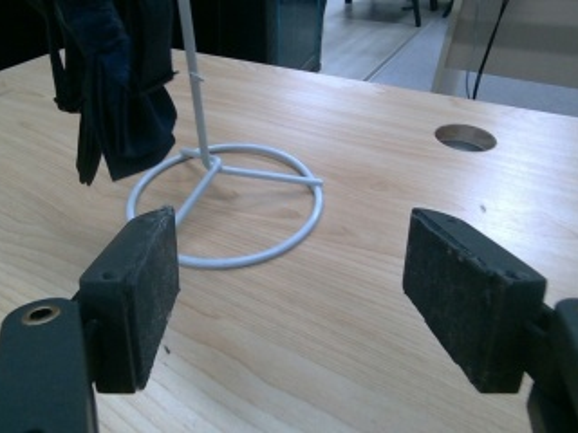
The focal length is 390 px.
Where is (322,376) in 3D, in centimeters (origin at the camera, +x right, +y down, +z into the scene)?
(1.5, 7.4, 18.2)

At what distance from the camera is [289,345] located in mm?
193

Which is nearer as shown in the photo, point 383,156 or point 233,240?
point 233,240

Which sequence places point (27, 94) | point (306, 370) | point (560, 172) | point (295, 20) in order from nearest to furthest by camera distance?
point (306, 370)
point (560, 172)
point (27, 94)
point (295, 20)

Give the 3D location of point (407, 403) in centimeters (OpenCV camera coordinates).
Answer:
(5.1, 8.1, 17.4)

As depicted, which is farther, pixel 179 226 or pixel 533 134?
pixel 533 134

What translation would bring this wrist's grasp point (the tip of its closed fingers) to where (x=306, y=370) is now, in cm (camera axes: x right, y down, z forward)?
(0.7, 6.6, 7.1)

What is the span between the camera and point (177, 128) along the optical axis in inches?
14.15

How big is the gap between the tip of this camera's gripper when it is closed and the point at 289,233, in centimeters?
14.1

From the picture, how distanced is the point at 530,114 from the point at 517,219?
172mm

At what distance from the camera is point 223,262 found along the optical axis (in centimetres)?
22.8

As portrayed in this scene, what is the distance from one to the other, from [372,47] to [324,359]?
2677 mm

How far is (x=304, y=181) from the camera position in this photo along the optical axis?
0.925ft

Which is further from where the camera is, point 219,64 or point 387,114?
point 219,64

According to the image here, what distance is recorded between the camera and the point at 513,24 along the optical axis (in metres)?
1.214

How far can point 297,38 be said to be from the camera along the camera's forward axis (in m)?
1.714

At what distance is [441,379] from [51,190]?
0.937 ft

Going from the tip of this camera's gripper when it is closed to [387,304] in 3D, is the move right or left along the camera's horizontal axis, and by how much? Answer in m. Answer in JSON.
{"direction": "right", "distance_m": 0.051}

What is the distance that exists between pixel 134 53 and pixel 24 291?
0.156 meters

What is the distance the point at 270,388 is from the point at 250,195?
0.142 m

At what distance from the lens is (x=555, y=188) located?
0.973ft

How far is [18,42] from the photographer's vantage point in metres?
1.073

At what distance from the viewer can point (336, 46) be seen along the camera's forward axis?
8.483 ft

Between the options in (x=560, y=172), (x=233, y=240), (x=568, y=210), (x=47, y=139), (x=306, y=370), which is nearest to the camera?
(x=306, y=370)

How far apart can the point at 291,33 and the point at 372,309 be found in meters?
1.648

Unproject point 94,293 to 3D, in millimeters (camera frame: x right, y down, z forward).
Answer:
(-33, 13, 65)

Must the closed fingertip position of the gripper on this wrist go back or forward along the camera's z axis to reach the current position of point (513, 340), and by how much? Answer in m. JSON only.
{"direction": "back", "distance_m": 0.040}
